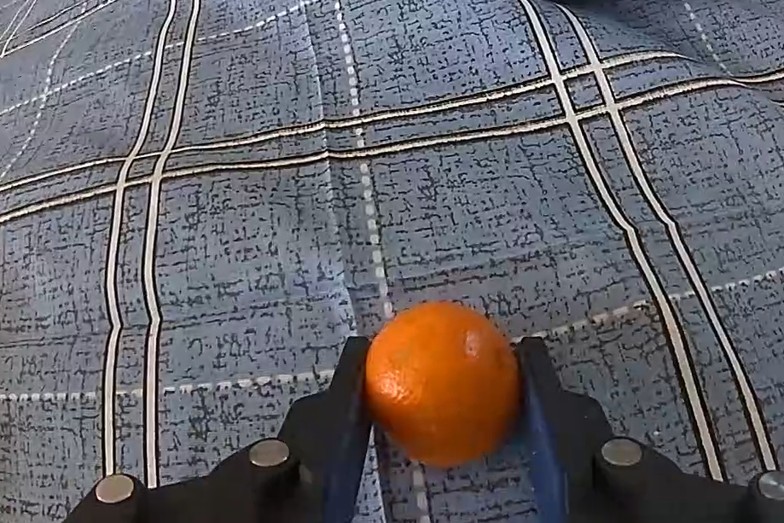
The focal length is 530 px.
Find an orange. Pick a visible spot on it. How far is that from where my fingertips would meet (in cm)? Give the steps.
Where the fingertips would meet: pixel (444, 351), depth ~ 13.1 cm
Orange: pixel (440, 370), depth ~ 9.6 cm
Ahead = object depth - fingertip depth = 9.6 - 13.1 = -3.5 cm
Right of the fingertips ~ -0.1 cm
Down from the fingertips ~ -0.5 cm
Straight-line distance = sqrt(ahead**2 + right**2 + down**2) = sqrt((-3.5)**2 + (-0.1)**2 + (-0.5)**2) = 3.5 cm
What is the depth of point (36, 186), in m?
0.163
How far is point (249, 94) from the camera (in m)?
0.185
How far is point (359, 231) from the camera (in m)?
0.148
